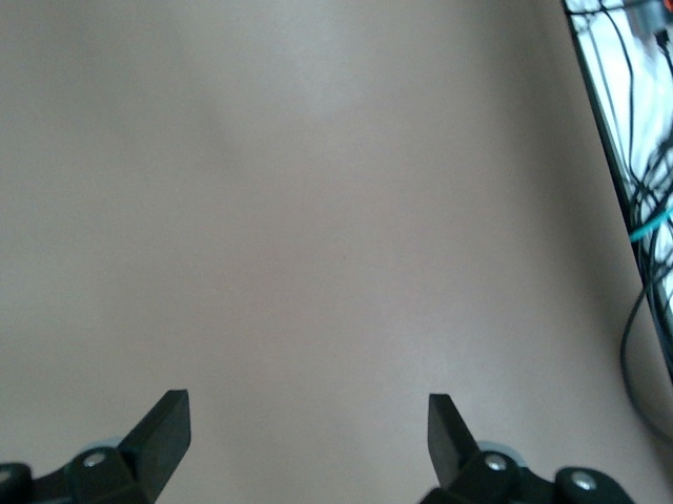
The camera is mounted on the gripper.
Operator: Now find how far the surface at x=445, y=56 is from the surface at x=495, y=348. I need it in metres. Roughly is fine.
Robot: 0.39 metres or so.
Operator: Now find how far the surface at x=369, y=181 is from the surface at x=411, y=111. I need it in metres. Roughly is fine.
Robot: 0.10 metres or so.
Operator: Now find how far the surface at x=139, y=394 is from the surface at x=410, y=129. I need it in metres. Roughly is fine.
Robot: 0.49 metres or so.
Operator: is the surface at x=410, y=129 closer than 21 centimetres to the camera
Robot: No.
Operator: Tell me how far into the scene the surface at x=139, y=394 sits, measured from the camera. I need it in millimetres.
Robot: It's 527 millimetres away.
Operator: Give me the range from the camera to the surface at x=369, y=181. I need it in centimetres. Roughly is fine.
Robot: 52 centimetres.
